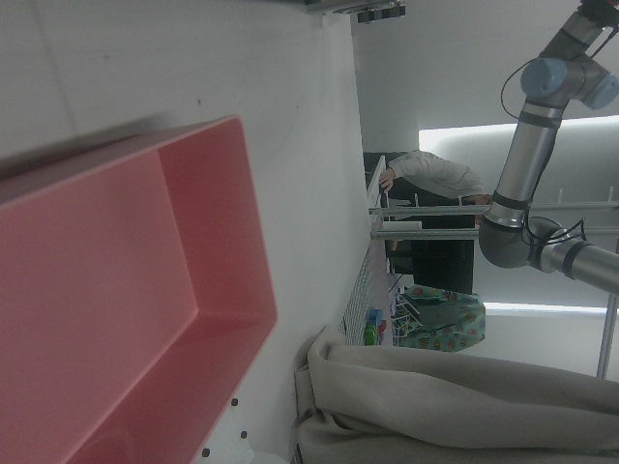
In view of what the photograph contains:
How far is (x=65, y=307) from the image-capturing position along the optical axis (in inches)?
13.99

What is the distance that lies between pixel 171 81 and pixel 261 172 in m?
0.25

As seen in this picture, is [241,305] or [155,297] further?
[241,305]

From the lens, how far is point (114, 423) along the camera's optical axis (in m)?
0.39

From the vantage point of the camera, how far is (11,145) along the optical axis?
31.6cm

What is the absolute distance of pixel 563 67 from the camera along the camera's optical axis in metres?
0.87

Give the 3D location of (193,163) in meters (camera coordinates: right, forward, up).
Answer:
(-0.122, 0.461, 0.068)

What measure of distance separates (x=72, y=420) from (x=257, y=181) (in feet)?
1.44

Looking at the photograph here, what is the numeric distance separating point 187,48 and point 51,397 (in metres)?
0.40

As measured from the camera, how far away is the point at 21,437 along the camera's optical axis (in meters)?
0.32

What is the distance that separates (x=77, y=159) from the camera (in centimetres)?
33.3

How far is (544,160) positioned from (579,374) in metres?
0.43

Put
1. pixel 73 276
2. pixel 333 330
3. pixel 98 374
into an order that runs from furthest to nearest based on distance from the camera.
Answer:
pixel 333 330, pixel 98 374, pixel 73 276

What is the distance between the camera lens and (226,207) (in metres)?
0.47

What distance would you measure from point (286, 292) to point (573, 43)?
810 mm

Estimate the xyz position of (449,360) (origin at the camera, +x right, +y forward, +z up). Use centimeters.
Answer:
(26.8, 87.2, -25.4)

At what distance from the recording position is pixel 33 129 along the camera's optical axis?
0.33 metres

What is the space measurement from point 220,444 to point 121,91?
0.43 metres

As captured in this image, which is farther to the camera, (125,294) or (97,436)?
(125,294)

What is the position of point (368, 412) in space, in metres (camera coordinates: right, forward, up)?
(0.102, 0.799, -0.327)

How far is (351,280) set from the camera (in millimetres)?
1337

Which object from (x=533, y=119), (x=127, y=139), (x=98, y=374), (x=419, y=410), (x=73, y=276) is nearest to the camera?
(x=73, y=276)

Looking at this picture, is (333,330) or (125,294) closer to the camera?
(125,294)
